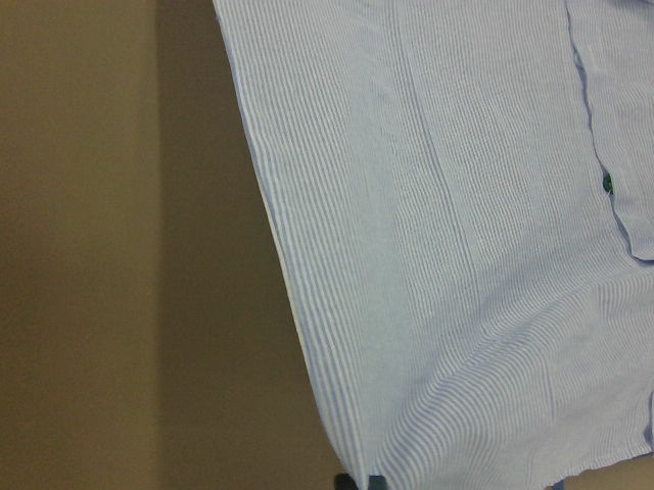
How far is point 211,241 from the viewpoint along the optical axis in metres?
0.284

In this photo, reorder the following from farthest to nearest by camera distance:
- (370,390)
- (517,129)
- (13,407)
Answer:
(517,129)
(13,407)
(370,390)

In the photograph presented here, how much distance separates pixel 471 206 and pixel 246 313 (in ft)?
0.509

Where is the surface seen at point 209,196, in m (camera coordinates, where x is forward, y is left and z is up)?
(0.285, 0.070, 0.031)

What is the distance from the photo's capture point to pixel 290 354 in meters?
0.290

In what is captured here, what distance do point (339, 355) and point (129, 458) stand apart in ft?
0.573

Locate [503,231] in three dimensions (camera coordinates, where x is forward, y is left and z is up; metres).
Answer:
(0.304, -0.112, 0.011)

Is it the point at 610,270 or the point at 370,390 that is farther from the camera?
the point at 610,270

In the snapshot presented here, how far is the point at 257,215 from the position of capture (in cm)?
29.0

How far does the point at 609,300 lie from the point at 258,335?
22.8cm

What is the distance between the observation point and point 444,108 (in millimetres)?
306

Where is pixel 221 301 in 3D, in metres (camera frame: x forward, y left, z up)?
(0.283, 0.063, -0.032)

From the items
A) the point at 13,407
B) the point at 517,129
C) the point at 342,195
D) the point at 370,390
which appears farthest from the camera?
the point at 517,129

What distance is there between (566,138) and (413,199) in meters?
0.132

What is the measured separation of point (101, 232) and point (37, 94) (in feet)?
0.280

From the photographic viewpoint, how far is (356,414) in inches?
6.19

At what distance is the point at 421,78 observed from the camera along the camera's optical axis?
0.996 feet

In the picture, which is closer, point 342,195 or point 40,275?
point 342,195

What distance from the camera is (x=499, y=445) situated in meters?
0.238

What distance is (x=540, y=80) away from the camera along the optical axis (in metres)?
0.331

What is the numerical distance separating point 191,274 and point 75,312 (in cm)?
6.7

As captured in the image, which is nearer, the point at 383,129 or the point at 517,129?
the point at 383,129

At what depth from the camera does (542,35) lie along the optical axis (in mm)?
336
